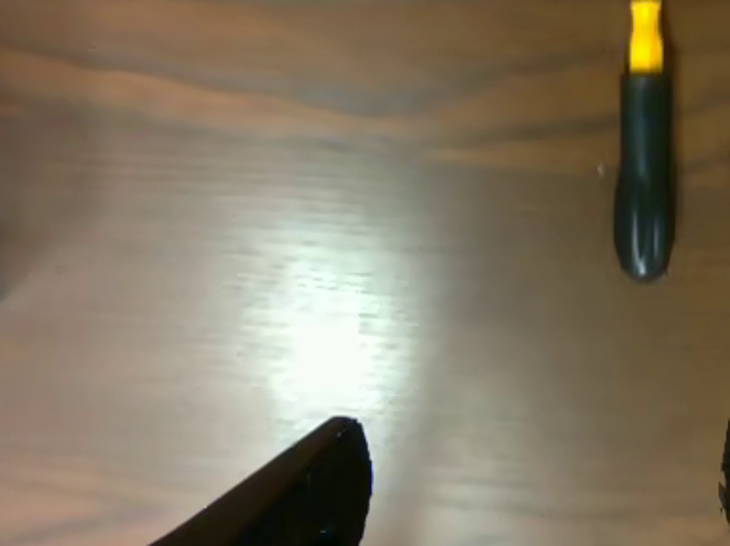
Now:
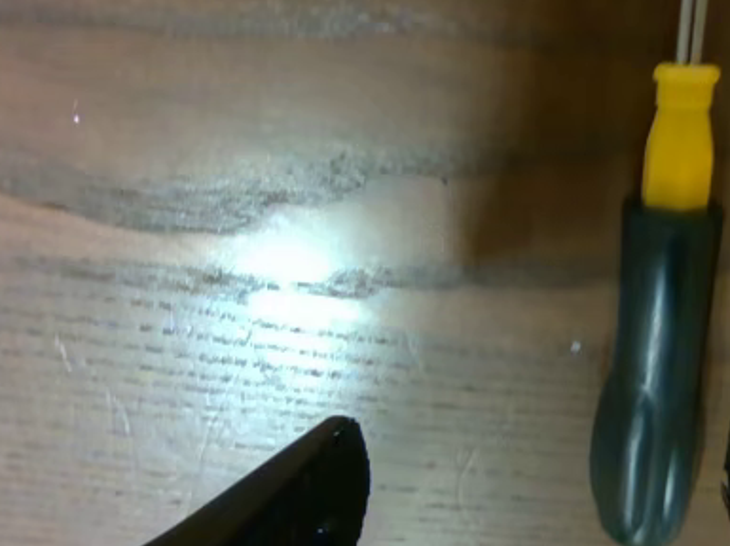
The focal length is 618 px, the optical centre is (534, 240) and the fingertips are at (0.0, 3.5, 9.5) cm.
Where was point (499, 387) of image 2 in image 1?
[555, 199]
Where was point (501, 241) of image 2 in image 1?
[550, 110]
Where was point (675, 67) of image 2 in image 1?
out of view
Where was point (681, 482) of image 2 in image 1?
[663, 234]
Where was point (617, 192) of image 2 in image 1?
[614, 73]
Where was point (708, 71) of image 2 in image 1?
out of view
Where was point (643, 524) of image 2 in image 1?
[643, 258]
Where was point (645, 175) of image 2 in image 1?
[630, 59]
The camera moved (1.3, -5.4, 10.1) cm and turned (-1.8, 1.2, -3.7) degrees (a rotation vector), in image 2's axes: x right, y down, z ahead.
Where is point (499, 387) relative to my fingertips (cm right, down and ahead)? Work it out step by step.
Same point in image 1: (555, 199)
Lens distortion: small
With the camera's turn undone = (555, 199) rotated by (1.8, -1.2, 3.7) degrees = (545, 181)
Disparity in y = 181 - 387 = -206 px
Pixels from centre = 181 - 240 = -59 px
Depth = (focal length * move down - pixels from centre * move ahead) / disparity = (618 * (-5.4) - (-59) * 10.1) / (-206) = (-3337.2 - (-595.9)) / (-206) = -2741.3 / (-206) = 13.3 cm
Right of the camera = (x - centre x) * depth / focal length = (499 - 534) * 13.3 / 618 = -0.8 cm
Down from the camera = (y - centre y) * depth / focal length = (387 - 240) * 13.3 / 618 = 3.2 cm
From the fingertips = (right, down, depth) - fingertips = (-0.8, 3.2, 13.3) - (0.0, 3.5, 9.5) = (-0.8, -0.3, 3.8) cm
Would the fingertips close on that exact spot? no
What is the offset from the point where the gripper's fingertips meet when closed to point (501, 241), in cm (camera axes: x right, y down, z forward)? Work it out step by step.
Same point in image 1: (550, 110)
Lens distortion: small
With the camera's turn undone = (550, 110) rotated by (1.8, -1.2, 3.7) degrees = (546, 91)
Disparity in y = 91 - 241 = -150 px
Pixels from centre = 91 - 240 = -149 px
Depth = (focal length * move down - pixels from centre * move ahead) / disparity = (618 * (-5.4) - (-149) * 10.1) / (-150) = (-3337.2 - (-1504.9)) / (-150) = -1832.3 / (-150) = 12.2 cm
Right of the camera = (x - centre x) * depth / focal length = (501 - 534) * 12.2 / 618 = -0.7 cm
Down from the camera = (y - centre y) * depth / focal length = (241 - 240) * 12.2 / 618 = 0.0 cm
From the fingertips = (right, down, depth) - fingertips = (-0.7, 0.0, 12.2) - (0.0, 3.5, 9.5) = (-0.7, -3.5, 2.7) cm
Would the fingertips close on that exact spot? no
